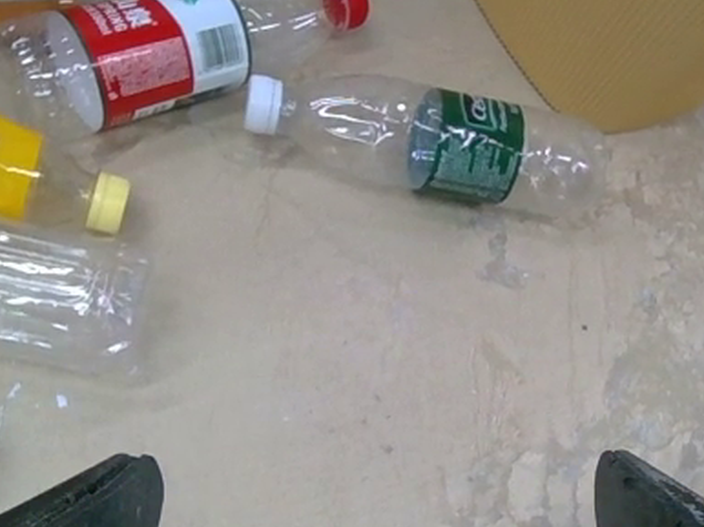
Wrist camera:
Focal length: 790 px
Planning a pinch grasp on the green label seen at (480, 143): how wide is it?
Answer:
Approximately 2.1 inches.
